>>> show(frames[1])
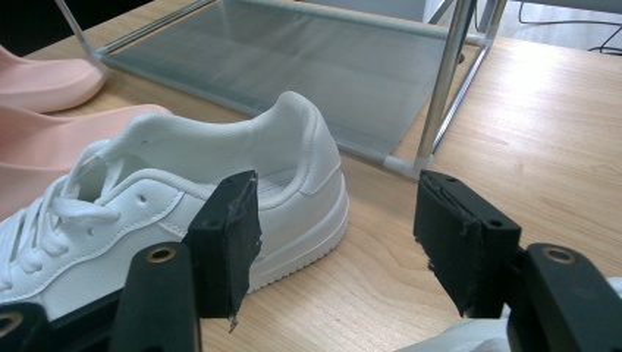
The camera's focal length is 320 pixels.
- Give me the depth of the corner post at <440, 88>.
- Looks like 202 millimetres.
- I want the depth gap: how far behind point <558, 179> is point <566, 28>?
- 1456 millimetres farther.
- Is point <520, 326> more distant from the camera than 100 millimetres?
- No
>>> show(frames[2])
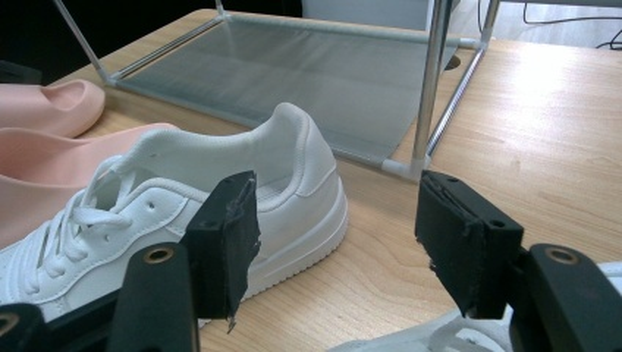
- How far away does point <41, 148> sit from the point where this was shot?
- It's 311 millimetres away.
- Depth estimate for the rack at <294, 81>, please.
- I'd estimate 416 millimetres.
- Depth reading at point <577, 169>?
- Somewhere near 262 millimetres.
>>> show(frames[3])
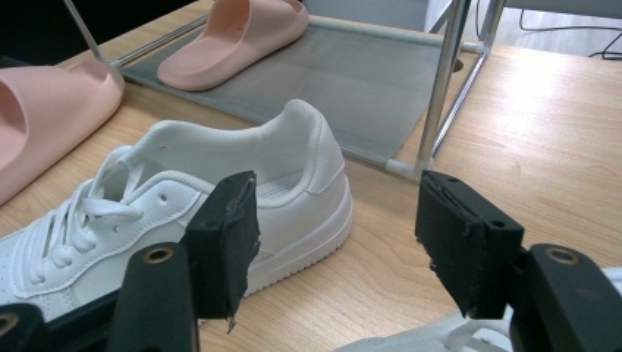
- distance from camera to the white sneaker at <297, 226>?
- About 195 millimetres.
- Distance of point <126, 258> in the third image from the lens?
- Depth: 167 millimetres.
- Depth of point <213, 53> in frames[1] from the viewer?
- Around 438 millimetres.
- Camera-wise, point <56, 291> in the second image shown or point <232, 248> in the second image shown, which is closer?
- Closer: point <232, 248> in the second image shown
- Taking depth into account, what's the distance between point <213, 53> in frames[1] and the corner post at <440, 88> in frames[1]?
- Around 339 millimetres.
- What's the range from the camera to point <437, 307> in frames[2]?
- Maybe 202 millimetres.
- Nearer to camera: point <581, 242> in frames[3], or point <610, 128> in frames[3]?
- Point <581, 242> in frames[3].
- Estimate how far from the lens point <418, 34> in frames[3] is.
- It's about 461 millimetres away.
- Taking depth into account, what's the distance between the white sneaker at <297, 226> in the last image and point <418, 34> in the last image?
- Close to 392 millimetres.
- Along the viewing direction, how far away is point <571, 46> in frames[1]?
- About 1588 millimetres from the camera.
